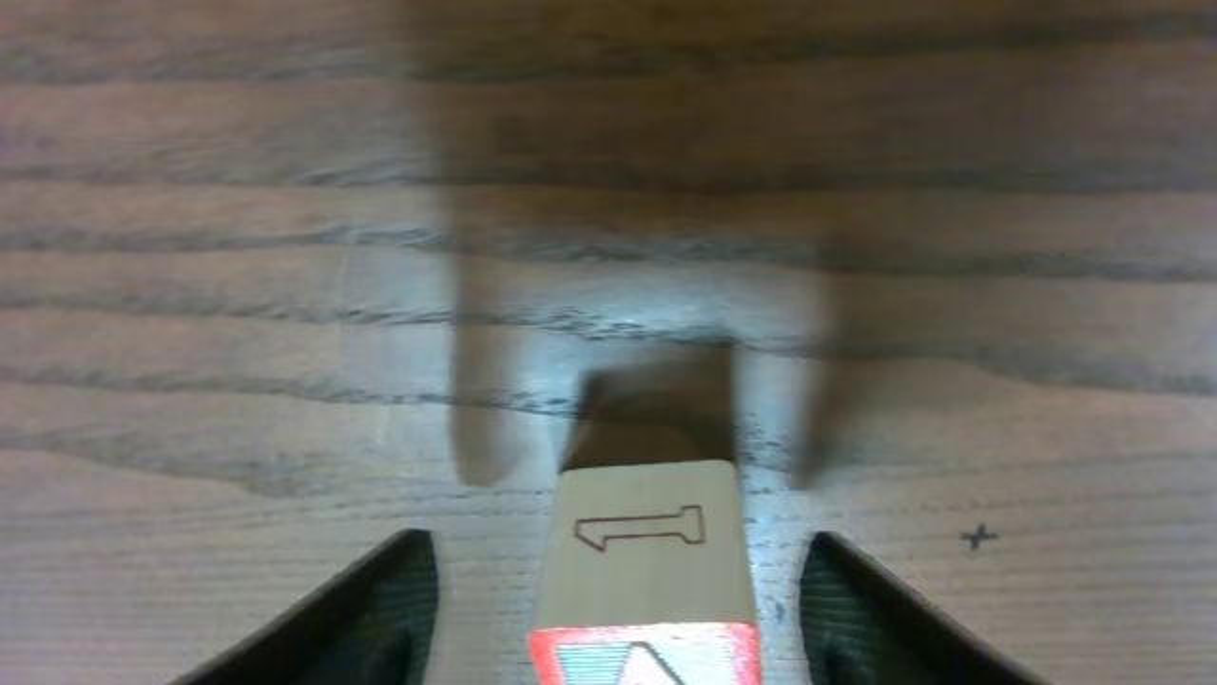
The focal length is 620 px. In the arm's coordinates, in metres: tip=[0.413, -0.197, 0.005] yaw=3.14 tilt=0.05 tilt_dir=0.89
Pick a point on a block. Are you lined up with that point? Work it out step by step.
Block: pixel (643, 619)
Going straight down, the gripper lands at: (606, 561)
Error right in the image ≈ 0.005 m
Error up in the image ≈ 0.008 m, ignoring height (the point only appears below the landing spot because of the viewpoint)
Image right, in the arm's axes = (cos(yaw), sin(yaw)) = (cos(3.14), sin(3.14)) = (-1.000, 0.002)
Image up, in the arm's axes = (-sin(yaw), cos(yaw)) = (-0.002, -1.000)
Move = error right × image right + error up × image up = 0.005 × (-1.000, 0.002) + 0.008 × (-0.002, -1.000) = (-0.005, -0.008) m
Target = tip + move = (0.413, -0.197) + (-0.005, -0.008) = (0.408, -0.205) m
Distance to move = √((-0.005)² + (-0.008)²) = 0.009 m
Lined up (within 0.02 m)? 0.009 < 0.02, so yes
